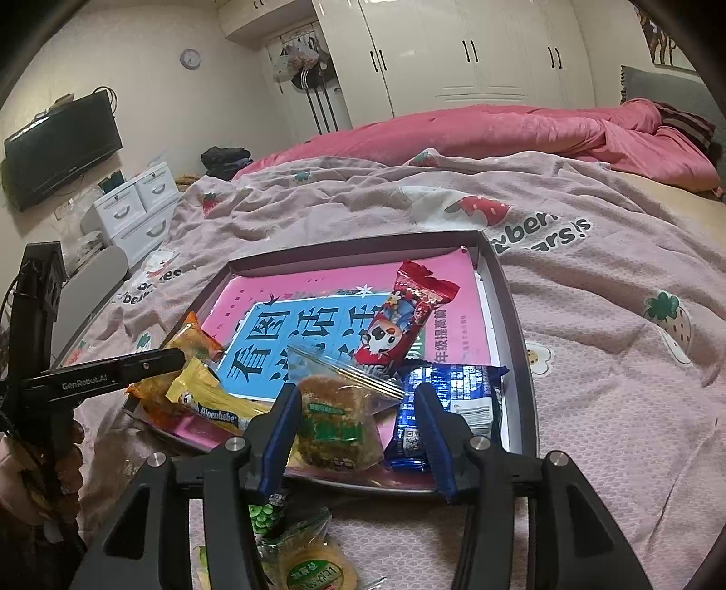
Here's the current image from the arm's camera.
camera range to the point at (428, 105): 72.6 inches
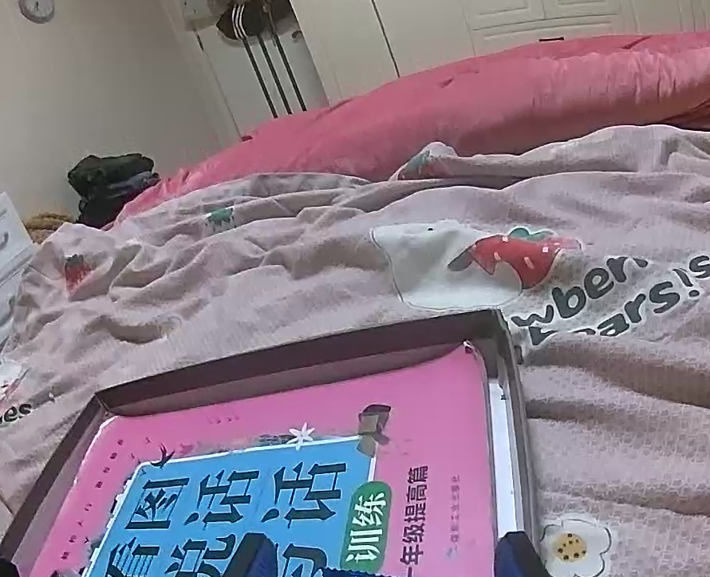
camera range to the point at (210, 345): 15.2 inches
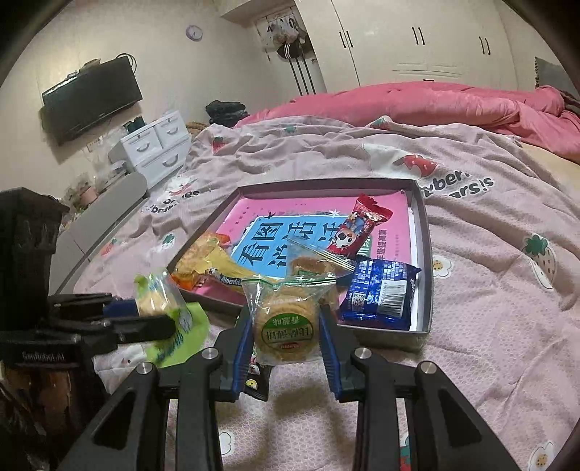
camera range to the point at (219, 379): 2.7 inches
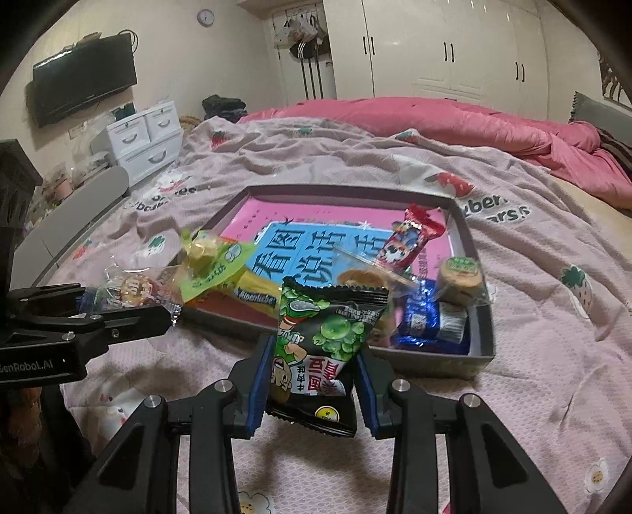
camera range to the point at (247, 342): 7.3 inches
